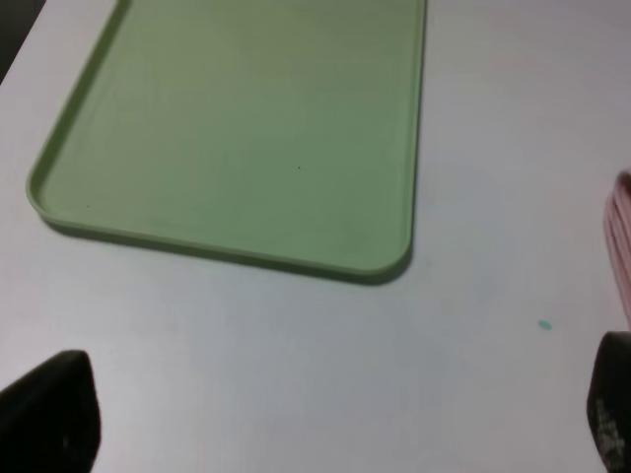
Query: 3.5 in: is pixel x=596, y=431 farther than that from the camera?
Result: Yes
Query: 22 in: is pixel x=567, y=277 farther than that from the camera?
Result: No
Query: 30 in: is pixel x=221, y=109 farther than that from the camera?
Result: No
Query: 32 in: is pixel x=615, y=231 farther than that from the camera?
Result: No
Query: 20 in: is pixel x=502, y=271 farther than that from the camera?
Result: No
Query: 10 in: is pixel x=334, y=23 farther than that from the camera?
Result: Yes
